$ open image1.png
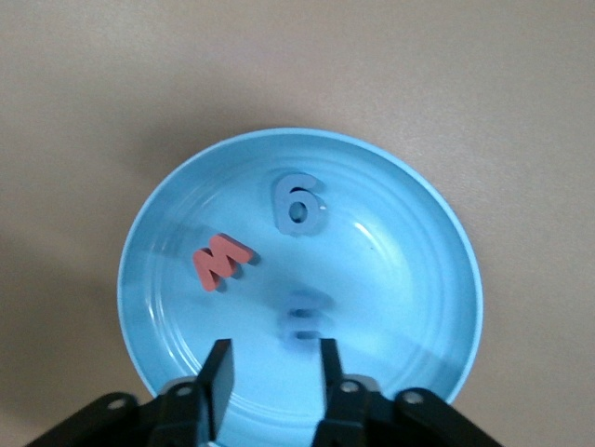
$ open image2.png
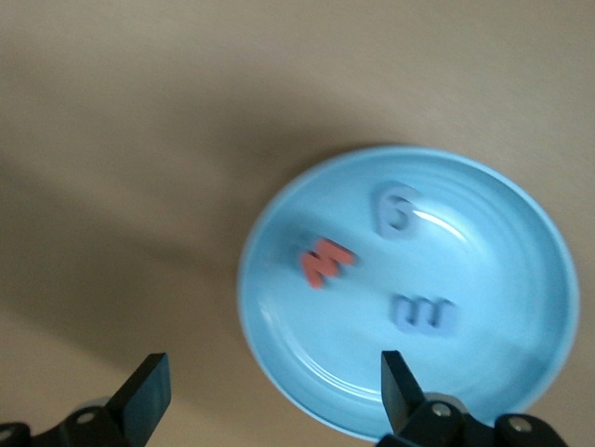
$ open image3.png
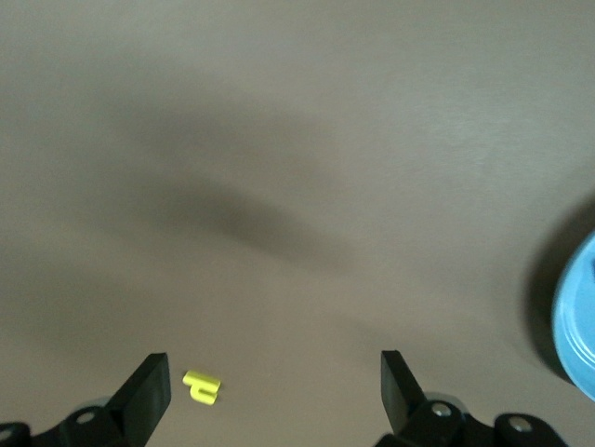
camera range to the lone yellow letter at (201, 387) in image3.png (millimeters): 330
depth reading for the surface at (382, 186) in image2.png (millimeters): 219
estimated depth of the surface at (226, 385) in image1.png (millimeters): 144
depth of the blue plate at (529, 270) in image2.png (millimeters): 213
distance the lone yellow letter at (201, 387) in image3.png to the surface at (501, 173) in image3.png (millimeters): 312
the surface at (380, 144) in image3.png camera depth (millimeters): 265
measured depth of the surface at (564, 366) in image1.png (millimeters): 209
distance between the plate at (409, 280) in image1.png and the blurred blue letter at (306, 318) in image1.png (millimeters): 64
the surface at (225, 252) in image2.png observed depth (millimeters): 257
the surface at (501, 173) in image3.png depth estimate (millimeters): 263
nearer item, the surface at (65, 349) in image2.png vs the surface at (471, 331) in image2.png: surface at (471, 331) in image2.png
